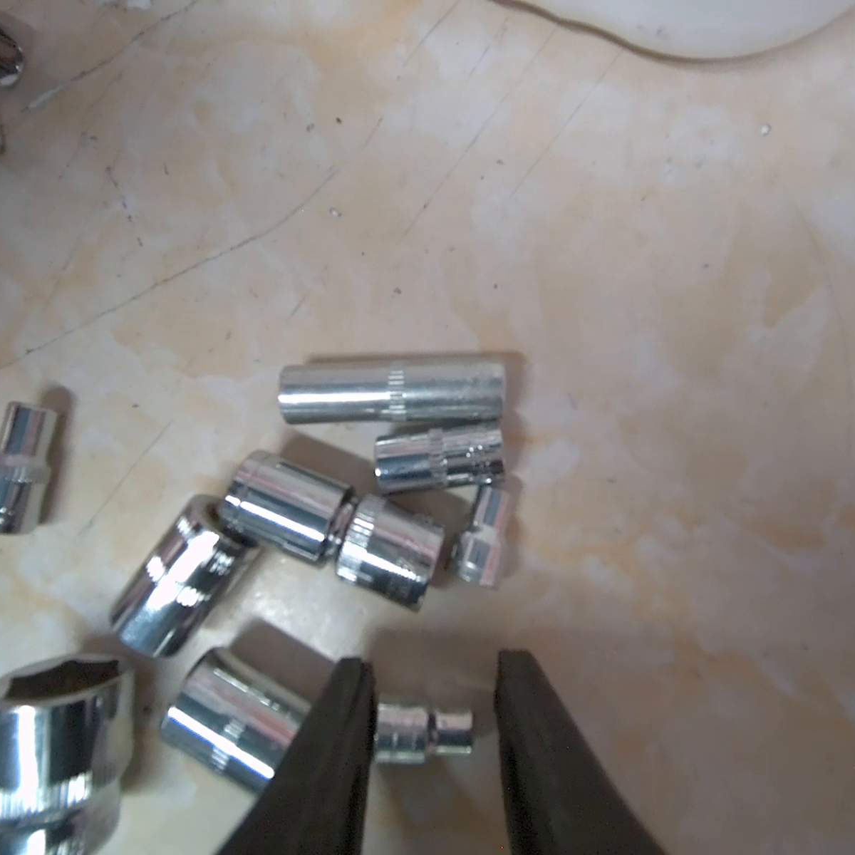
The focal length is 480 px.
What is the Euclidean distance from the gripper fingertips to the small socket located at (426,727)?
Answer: 0.8 centimeters in a straight line.
